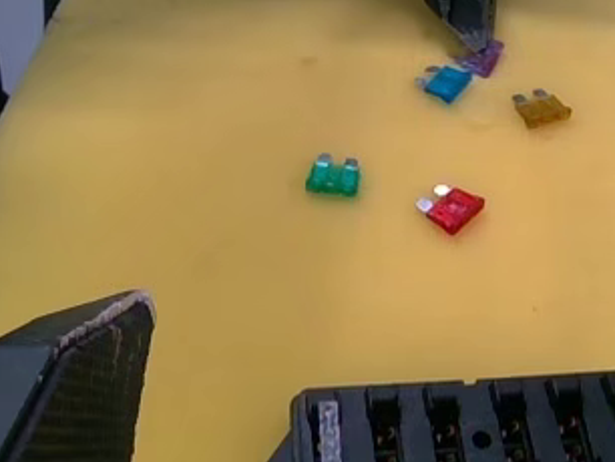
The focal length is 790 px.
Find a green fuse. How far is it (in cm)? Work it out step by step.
Location: (330, 179)
Endpoints: (309, 171), (359, 178)
Span in the image = sqrt((359 - 309)^2 + (178 - 171)^2) = 50 px
True span: about 1.7 cm
Depth = focal length * true span / span in the image = 790 * 1.7 / 50 = 26.9 cm
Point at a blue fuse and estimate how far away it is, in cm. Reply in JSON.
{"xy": [445, 83], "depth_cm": 30.6}
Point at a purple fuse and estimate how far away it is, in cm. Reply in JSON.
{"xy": [481, 63], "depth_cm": 31.8}
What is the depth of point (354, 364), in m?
0.232
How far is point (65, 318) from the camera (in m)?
0.087
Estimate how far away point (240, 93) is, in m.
0.303
